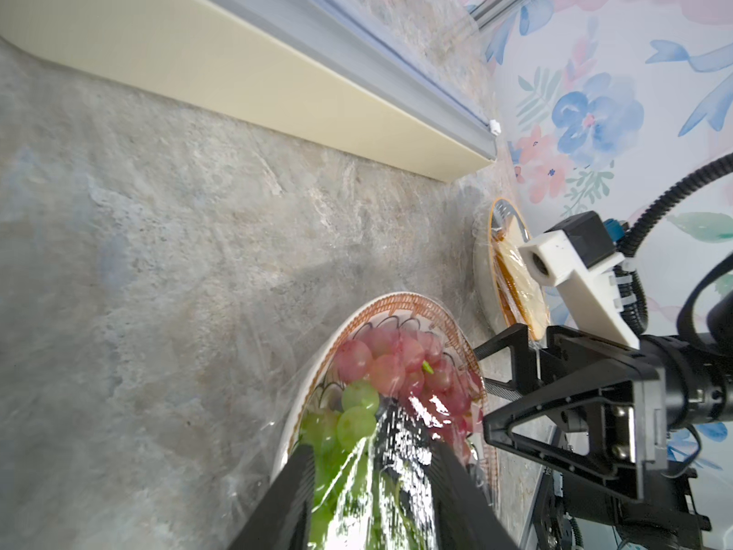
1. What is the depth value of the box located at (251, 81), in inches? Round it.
6in
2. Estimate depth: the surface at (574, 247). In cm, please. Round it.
20cm
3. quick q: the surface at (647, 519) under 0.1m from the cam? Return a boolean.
False
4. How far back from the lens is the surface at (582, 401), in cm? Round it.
16cm
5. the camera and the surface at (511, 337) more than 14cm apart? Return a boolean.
True
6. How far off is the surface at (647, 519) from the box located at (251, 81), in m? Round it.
0.55m
